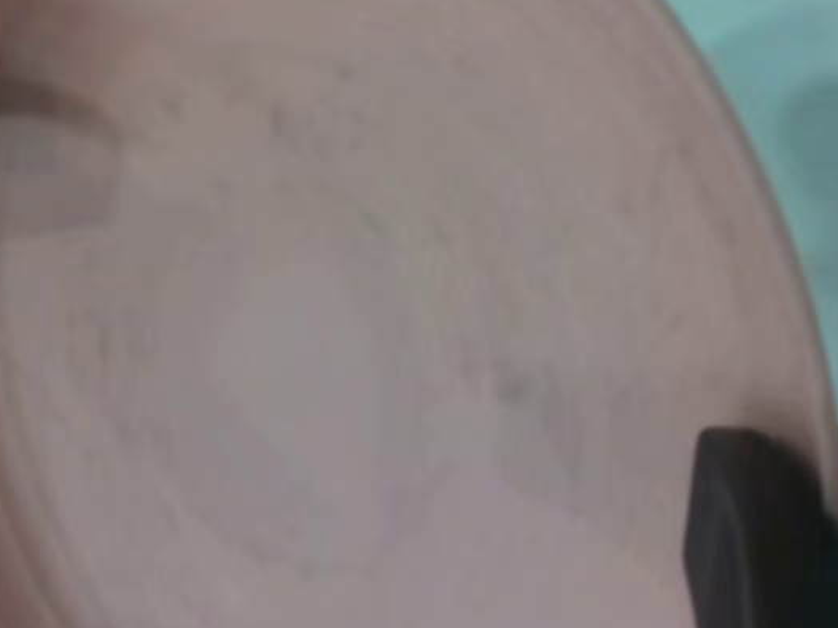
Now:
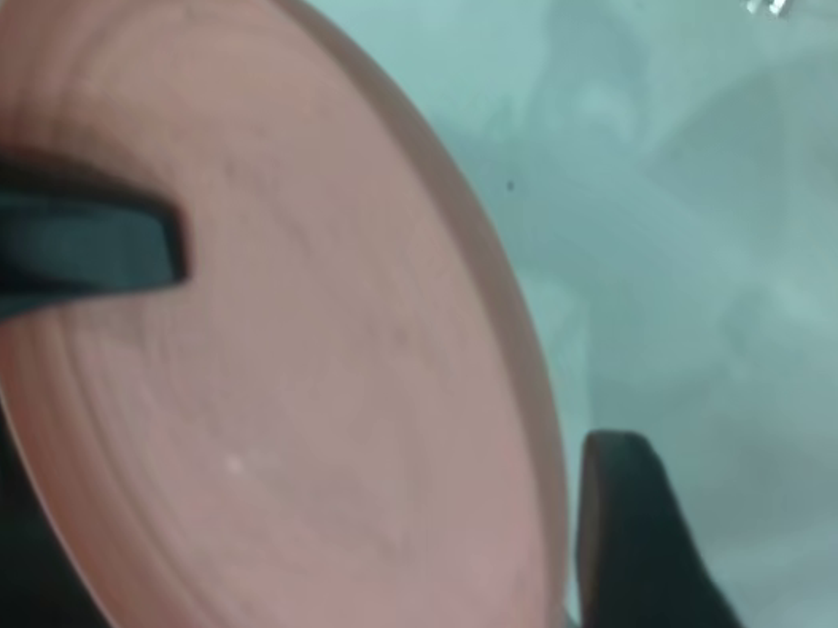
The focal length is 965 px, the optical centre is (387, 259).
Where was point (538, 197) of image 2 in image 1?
hidden
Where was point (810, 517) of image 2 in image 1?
hidden
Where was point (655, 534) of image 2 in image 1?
on the gripper
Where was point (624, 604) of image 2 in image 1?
on the gripper
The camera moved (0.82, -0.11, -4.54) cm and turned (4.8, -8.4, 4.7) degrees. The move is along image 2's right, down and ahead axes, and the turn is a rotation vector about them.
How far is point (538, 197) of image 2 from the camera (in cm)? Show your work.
Match in image 1: hidden, so can't triangulate
Depth by eye ≈ 43.3 cm
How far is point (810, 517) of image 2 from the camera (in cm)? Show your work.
Match in image 1: hidden, so can't triangulate
Depth by eye ≈ 30.7 cm
